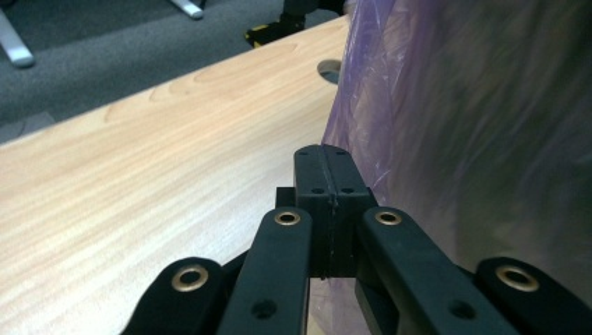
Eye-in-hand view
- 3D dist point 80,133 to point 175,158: 0.079 m
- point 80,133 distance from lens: 0.238 m
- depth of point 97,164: 0.224 m
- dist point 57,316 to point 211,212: 0.099 m
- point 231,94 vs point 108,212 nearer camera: Point 108,212
